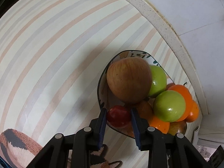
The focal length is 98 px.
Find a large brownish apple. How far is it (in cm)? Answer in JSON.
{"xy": [128, 79], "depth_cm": 10.9}
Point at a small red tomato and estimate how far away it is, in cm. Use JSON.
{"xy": [118, 116], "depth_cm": 10.8}
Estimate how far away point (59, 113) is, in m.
0.130
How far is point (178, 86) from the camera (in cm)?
18.0
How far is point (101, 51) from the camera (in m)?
0.168
